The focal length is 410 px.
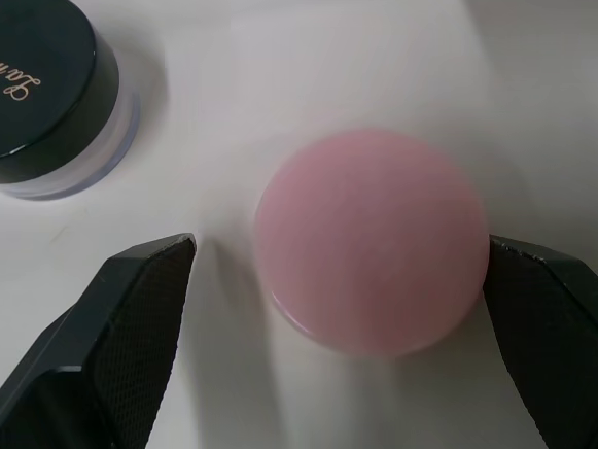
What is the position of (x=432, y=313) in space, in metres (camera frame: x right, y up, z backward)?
(0.027, -0.018, -0.084)

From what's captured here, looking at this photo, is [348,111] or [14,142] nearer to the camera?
[14,142]

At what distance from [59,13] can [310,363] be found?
0.113 m

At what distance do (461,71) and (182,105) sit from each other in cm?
9.6

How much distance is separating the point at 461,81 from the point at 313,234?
8.5 centimetres

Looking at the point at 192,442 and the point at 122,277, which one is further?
the point at 192,442

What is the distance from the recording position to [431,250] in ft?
0.286

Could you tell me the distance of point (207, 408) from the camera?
0.107m

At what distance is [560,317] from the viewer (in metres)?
0.067

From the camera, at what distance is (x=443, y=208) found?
8.9 centimetres

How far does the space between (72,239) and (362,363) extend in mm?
94

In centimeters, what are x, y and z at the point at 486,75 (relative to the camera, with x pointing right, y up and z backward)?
(6.3, 5.0, -13.5)

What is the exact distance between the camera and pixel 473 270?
0.284ft

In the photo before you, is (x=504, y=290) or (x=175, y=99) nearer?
(x=504, y=290)

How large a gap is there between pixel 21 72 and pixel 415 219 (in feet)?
0.335

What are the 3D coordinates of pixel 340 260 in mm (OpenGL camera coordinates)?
(9, -7, -87)

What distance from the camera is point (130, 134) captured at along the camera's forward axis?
12.8 cm

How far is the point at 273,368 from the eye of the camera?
4.29 inches

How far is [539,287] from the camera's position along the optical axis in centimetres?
7.3

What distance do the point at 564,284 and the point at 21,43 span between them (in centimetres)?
13.3

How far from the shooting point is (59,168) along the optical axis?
10.7cm
